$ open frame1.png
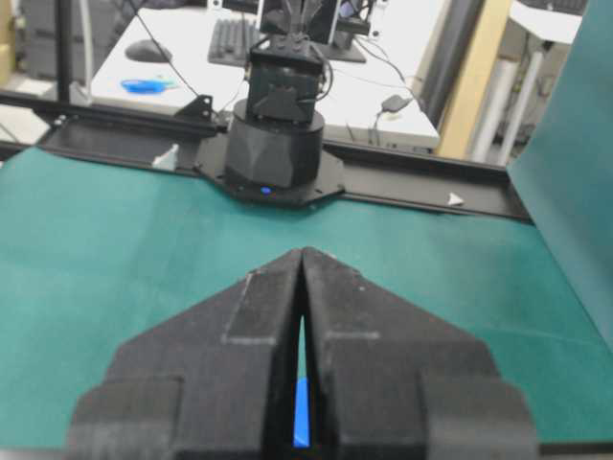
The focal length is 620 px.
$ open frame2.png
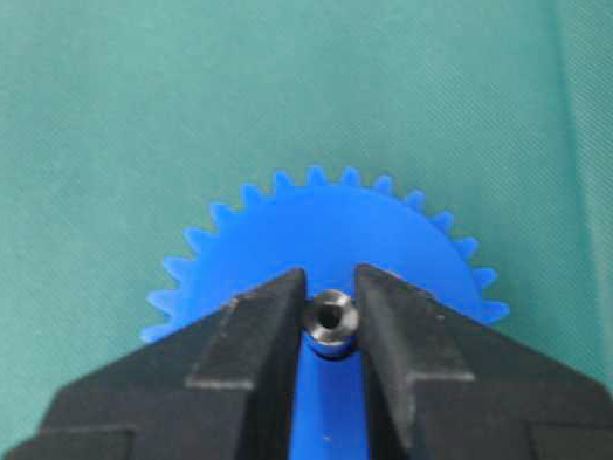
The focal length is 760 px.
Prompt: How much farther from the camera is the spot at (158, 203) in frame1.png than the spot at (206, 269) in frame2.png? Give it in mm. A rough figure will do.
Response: 522 millimeters

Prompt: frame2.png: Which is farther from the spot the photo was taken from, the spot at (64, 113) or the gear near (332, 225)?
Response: The spot at (64, 113)

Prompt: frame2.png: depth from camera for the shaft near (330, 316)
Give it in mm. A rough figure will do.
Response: 158 millimeters

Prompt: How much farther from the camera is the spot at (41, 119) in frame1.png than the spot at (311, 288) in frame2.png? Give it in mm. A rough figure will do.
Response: 672 millimeters

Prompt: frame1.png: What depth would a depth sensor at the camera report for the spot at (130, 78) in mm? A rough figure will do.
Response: 1053 millimeters

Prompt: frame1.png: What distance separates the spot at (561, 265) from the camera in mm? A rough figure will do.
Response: 712 millimeters

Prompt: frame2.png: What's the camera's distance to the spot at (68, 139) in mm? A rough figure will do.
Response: 215 millimeters

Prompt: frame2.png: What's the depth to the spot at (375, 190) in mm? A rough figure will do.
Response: 187 millimeters

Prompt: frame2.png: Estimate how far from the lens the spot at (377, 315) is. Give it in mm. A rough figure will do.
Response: 126 millimeters

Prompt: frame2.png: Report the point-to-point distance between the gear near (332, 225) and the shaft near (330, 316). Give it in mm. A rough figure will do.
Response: 28 millimeters

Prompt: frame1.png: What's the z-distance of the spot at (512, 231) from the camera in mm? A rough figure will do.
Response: 789 millimeters

